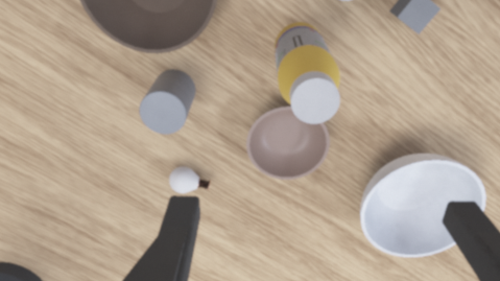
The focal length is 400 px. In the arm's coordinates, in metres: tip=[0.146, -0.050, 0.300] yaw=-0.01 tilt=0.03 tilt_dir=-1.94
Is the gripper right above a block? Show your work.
Block: at (414, 9)
Going straight down, the gripper lands at: (282, 25)
Gap right in the image ≈ 0.102 m
Gap up in the image ≈ 0.020 m
Image right, in the arm's axes = (cos(yaw), sin(yaw)) = (cos(-0.01), sin(-0.01)) = (1.000, -0.010)
Image up, in the arm's axes = (-sin(yaw), cos(yaw)) = (0.010, 1.000)
Move = gap right × image right + gap up × image up = 0.102 × (1.000, -0.010) + 0.020 × (0.010, 1.000) = (0.102, 0.019) m
Target = tip + move = (0.146, -0.050) + (0.102, 0.019) = (0.248, -0.031) m
Length of the move = √(0.102² + 0.019²) = 0.104 m
Lined up (within 0.02 m)? 0.104 ≥ 0.02, so no
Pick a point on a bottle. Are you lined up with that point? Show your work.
Bottle: at (307, 73)
Going straight down, the gripper lands at: (282, 25)
Gap right in the image ≈ 0.011 m
Gap up in the image ≈ -0.005 m
Image right, in the arm's axes = (cos(yaw), sin(yaw)) = (cos(-0.01), sin(-0.01)) = (1.000, -0.010)
Image up, in the arm's axes = (-sin(yaw), cos(yaw)) = (0.010, 1.000)
Move = gap right × image right + gap up × image up = 0.011 × (1.000, -0.010) + (-0.005) × (0.010, 1.000) = (0.011, -0.005) m
Target = tip + move = (0.146, -0.050) + (0.011, -0.005) = (0.157, -0.055) m
Length of the move = √(0.011² + (-0.005)²) = 0.012 m
Lined up (within 0.02 m)? 0.012 < 0.02, so yes
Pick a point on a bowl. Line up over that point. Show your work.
Bowl: at (286, 144)
Going straight down, the gripper lands at: (282, 25)
Gap right in the image ≈ 0.011 m
Gap up in the image ≈ -0.114 m
Image right, in the arm's axes = (cos(yaw), sin(yaw)) = (cos(-0.01), sin(-0.01)) = (1.000, -0.010)
Image up, in the arm's axes = (-sin(yaw), cos(yaw)) = (0.010, 1.000)
Move = gap right × image right + gap up × image up = 0.011 × (1.000, -0.010) + (-0.114) × (0.010, 1.000) = (0.010, -0.114) m
Target = tip + move = (0.146, -0.050) + (0.010, -0.114) = (0.156, -0.164) m
Length of the move = √(0.010² + (-0.114)²) = 0.114 m
Lined up before the move (within 0.02 m)? 0.114 ≥ 0.02, so no
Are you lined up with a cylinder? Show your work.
Cylinder: at (168, 101)
Going straight down, the gripper lands at: (282, 25)
Gap right in the image ≈ -0.091 m
Gap up in the image ≈ -0.050 m
Image right, in the arm's axes = (cos(yaw), sin(yaw)) = (cos(-0.01), sin(-0.01)) = (1.000, -0.010)
Image up, in the arm's axes = (-sin(yaw), cos(yaw)) = (0.010, 1.000)
Move = gap right × image right + gap up × image up = -0.091 × (1.000, -0.010) + (-0.050) × (0.010, 1.000) = (-0.091, -0.049) m
Target = tip + move = (0.146, -0.050) + (-0.091, -0.049) = (0.055, -0.099) m
Length of the move = √((-0.091)² + (-0.049)²) = 0.103 m
Lined up (within 0.02 m)? 0.103 ≥ 0.02, so no
